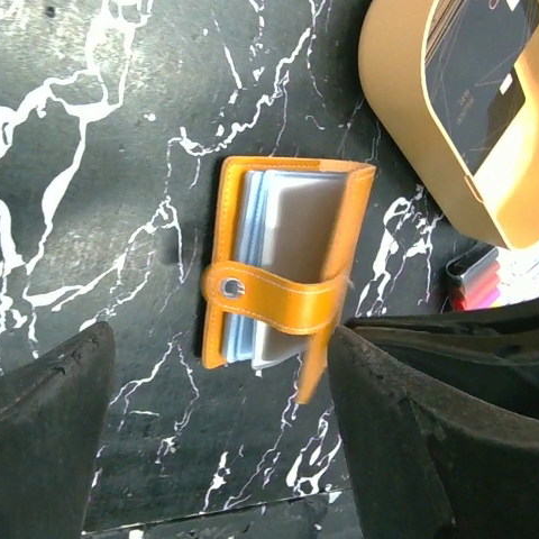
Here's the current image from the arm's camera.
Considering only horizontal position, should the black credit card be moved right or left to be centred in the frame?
left
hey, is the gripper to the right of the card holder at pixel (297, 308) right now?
no
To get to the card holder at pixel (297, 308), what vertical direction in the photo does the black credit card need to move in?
down
